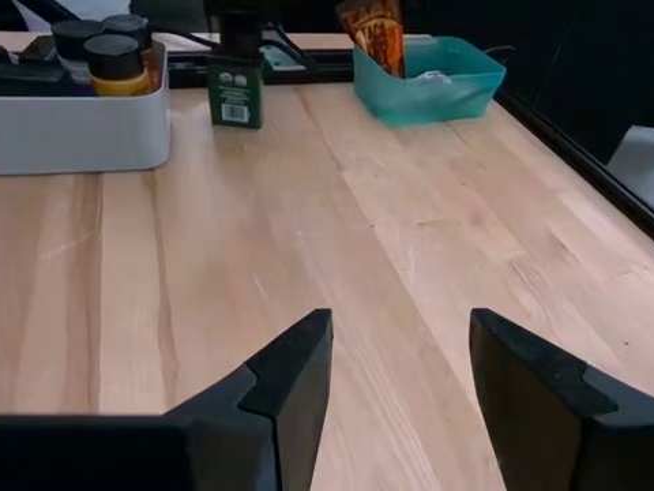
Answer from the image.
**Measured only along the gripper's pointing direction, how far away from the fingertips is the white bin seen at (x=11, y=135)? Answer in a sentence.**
The axial distance from the jaws to the white bin seen at (x=11, y=135) is 11.6 in.

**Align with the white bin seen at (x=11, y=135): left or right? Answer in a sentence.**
Horizontally, the white bin seen at (x=11, y=135) is offset from the gripper to the left.

